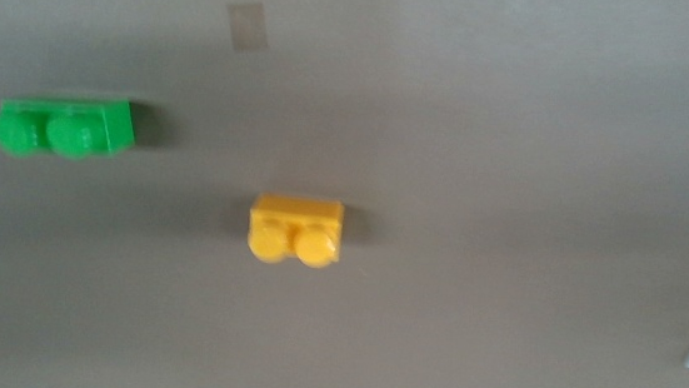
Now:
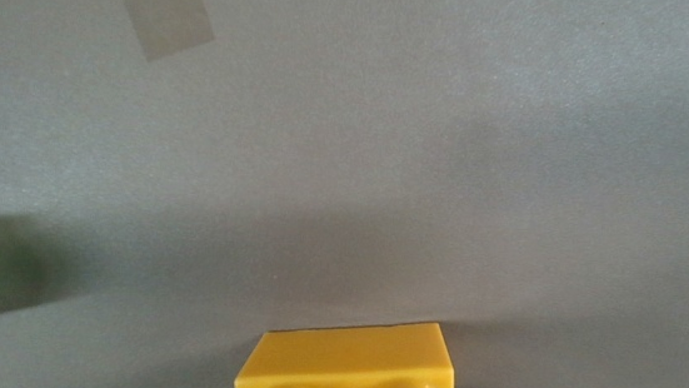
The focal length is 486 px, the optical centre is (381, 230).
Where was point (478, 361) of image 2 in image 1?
[355, 224]
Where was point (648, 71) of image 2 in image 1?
[462, 117]
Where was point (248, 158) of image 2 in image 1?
[271, 108]
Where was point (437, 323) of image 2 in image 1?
[339, 203]
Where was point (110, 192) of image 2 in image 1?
[203, 106]
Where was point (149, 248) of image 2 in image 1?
[216, 137]
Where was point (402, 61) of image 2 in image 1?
[352, 83]
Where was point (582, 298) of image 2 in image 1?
[407, 208]
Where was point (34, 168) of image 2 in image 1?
[169, 86]
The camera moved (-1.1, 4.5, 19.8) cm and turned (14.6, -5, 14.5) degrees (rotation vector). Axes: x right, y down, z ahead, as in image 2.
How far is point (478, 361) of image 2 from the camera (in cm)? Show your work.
Match in image 1: (355, 224)
Lens distortion: small
Corrected for the turn = (355, 224) rotated by (-14.6, 5, -14.5) degrees = (412, 350)
Disparity in x = 412 - 478 = -66 px
Pixels from centre = 412 - 381 = 31 px
Depth = (focal length * move right - pixels from centre * move ahead) / disparity = (486 * (-1.1) - 31 * 19.8) / (-66) = (-534.6 - 613.8) / (-66) = -1148.4 / (-66) = 17.4 cm
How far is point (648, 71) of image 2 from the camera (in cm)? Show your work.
Match in image 1: (462, 117)
Lens distortion: small
Corrected for the turn = (462, 117) rotated by (-14.6, 5, -14.5) degrees = (488, 219)
Disparity in x = 488 - 648 = -160 px
Pixels from centre = 488 - 381 = 107 px
Depth = (focal length * move right - pixels from centre * move ahead) / disparity = (486 * (-1.1) - 107 * 19.8) / (-160) = (-534.6 - 2118.6) / (-160) = -2653.2 / (-160) = 16.6 cm
